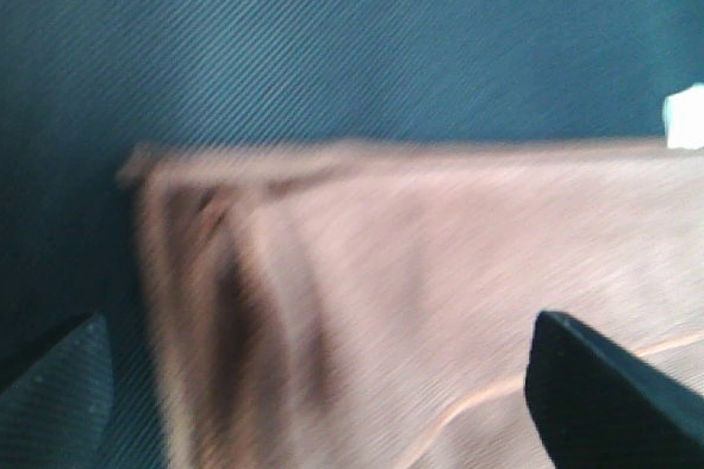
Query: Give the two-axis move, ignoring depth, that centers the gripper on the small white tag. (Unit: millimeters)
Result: 164mm to the right and 17mm up.
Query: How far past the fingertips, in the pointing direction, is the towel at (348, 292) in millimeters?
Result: 47mm along the approach axis.
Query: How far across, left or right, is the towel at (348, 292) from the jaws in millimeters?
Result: 9mm to the right to line up with the towel at (348, 292).
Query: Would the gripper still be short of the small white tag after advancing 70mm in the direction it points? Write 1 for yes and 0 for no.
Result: 1
